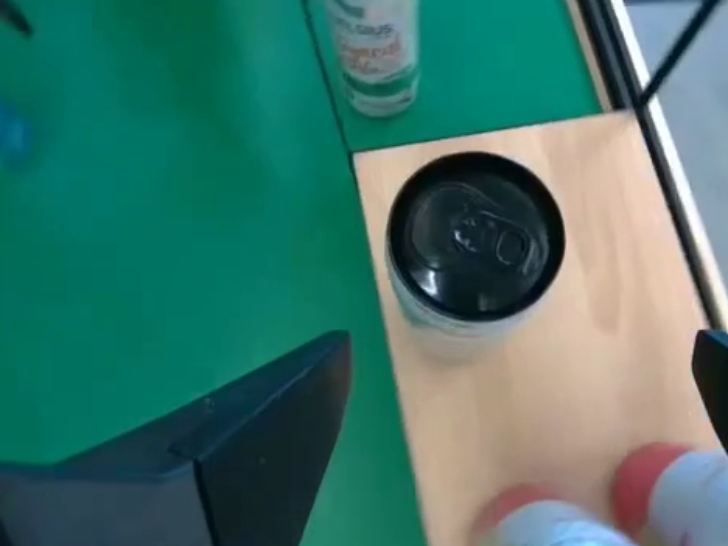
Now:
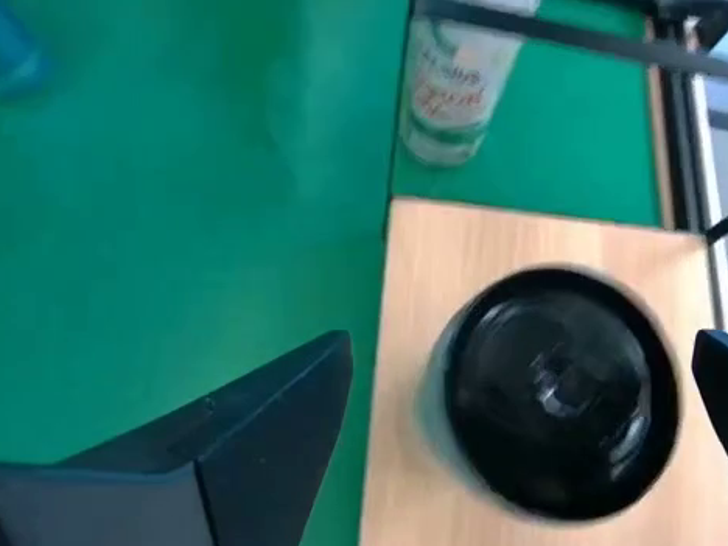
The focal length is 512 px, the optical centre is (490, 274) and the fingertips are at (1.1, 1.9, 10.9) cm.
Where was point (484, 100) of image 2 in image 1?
[404, 45]
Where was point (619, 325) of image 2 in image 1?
[521, 193]
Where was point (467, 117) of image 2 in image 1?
[396, 64]
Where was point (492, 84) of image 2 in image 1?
[405, 28]
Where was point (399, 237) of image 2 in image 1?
[368, 189]
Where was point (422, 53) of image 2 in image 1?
[335, 23]
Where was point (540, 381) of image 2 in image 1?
[455, 234]
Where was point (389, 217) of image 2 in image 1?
[356, 174]
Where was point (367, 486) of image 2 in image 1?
[400, 391]
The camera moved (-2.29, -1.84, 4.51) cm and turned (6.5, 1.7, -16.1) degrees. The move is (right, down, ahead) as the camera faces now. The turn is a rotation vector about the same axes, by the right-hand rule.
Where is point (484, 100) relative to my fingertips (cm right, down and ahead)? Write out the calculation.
Same point in image 1: (404, 45)
Lens distortion: small
Corrected for the turn = (404, 45) rotated by (-6.5, -1.7, 16.1) degrees = (449, 94)
Shift in x = 449 − 484 = -35 px
Pixels from centre = 449 − 490 = -41 px
Depth = (focal length × move right − pixels from centre × move ahead) / shift = (512 × (-2.29) − (-41) × 4.51) / (-35) = (-1172.48 − (-184.91)) / (-35) = -987.57 / (-35) = 28.2 cm
Right of the camera = (x − centre x) × depth / focal length = (484 − 490) × 28.2 / 512 = -0.3 cm
Down from the camera = (y − centre y) × depth / focal length = (100 − 274) × 28.2 / 512 = -9.6 cm
From the fingertips = (right, down, depth) − fingertips = (-0.3, -9.6, 28.2) − (1.1, 1.9, 10.9) = (-1.4, -11.5, 17.3) cm
Would closing now pinch that exact spot? no
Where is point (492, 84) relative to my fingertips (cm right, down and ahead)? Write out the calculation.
Same point in image 1: (405, 28)
Lens distortion: small
Corrected for the turn = (405, 28) rotated by (-6.5, -1.7, 16.1) degrees = (455, 80)
Shift in x = 455 − 492 = -37 px
Pixels from centre = 455 − 490 = -35 px
Depth = (focal length × move right − pixels from centre × move ahead) / shift = (512 × (-2.29) − (-35) × 4.51) / (-37) = (-1172.48 − (-157.85)) / (-37) = -1014.63 / (-37) = 27.4 cm
Right of the camera = (x − centre x) × depth / focal length = (492 − 490) × 27.4 / 512 = 0.1 cm
Down from the camera = (y − centre y) × depth / focal length = (84 − 274) × 27.4 / 512 = -10.2 cm
From the fingertips = (right, down, depth) − fingertips = (0.1, -10.2, 27.4) − (1.1, 1.9, 10.9) = (-1.0, -12.1, 16.5) cm
Would closing now pinch that exact spot? no
